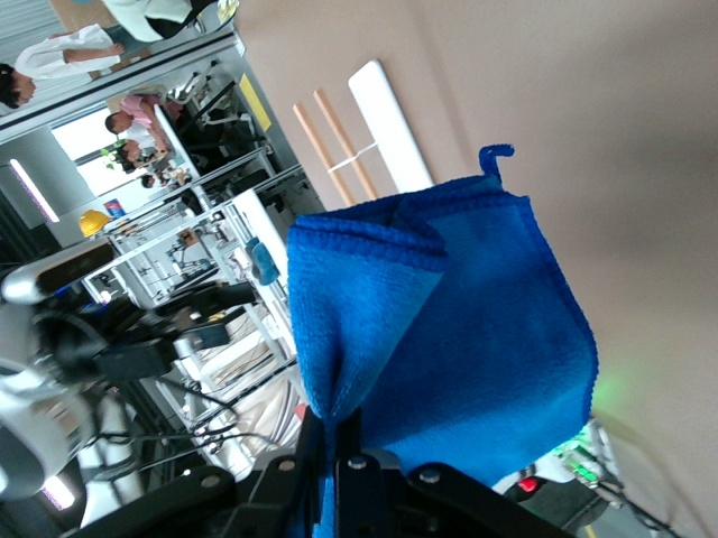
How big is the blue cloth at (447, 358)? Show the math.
Actual size ≈ 12.0 cm
Edges: (387, 198), (494, 483)
Size in pixels = √((494 - 387)² + (483 - 198)²) = 304 px
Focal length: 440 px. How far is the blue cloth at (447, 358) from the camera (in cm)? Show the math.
Depth = focal length · actual size / size in pixels = 440 · 12.0 / 304 = 17.4 cm
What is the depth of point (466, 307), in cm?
16.9
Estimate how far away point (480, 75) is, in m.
0.513
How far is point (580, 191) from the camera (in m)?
0.480
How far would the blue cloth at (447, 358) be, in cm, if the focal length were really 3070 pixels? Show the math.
Depth = focal length · actual size / size in pixels = 3070 · 12.0 / 304 = 121.2 cm
